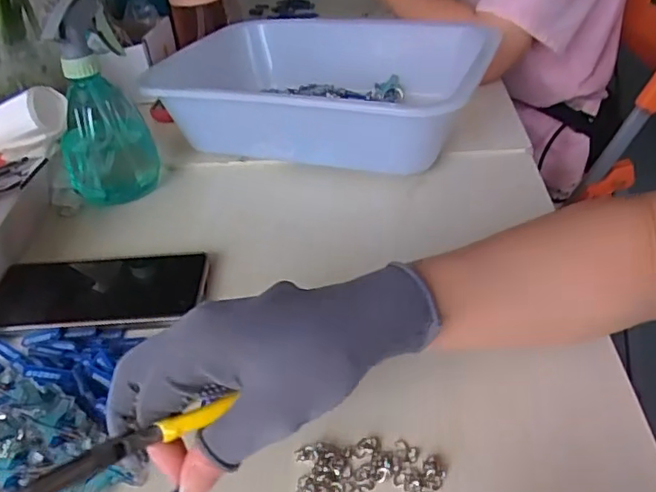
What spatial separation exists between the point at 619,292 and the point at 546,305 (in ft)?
0.14

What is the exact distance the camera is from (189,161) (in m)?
0.61

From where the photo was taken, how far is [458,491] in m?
0.29

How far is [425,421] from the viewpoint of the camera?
325 millimetres

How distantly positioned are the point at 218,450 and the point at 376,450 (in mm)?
107

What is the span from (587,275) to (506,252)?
0.175 ft

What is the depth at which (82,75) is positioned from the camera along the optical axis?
50.9cm

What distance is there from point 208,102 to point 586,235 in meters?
0.36

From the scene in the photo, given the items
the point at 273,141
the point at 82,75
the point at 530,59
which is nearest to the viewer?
the point at 82,75

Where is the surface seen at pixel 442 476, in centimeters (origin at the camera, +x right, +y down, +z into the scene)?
(5.9, 11.9, 29.8)

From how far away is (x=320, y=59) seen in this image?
2.268ft

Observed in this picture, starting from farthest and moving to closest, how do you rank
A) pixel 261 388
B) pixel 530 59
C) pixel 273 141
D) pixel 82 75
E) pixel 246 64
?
1. pixel 530 59
2. pixel 246 64
3. pixel 273 141
4. pixel 82 75
5. pixel 261 388

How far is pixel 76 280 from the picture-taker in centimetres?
52.7

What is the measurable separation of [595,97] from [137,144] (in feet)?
2.35

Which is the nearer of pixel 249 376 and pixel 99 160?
pixel 249 376

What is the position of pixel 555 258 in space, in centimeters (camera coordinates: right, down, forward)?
(12.3, 0.7, 31.5)

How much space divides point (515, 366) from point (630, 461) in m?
0.07

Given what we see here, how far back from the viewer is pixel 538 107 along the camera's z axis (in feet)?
2.91

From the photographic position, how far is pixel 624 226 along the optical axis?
320mm

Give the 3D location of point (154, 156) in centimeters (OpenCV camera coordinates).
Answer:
(-17.3, -8.9, 58.3)

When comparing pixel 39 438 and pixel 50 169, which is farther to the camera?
pixel 50 169

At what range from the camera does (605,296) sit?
32.6 centimetres

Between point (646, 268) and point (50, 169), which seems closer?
point (646, 268)
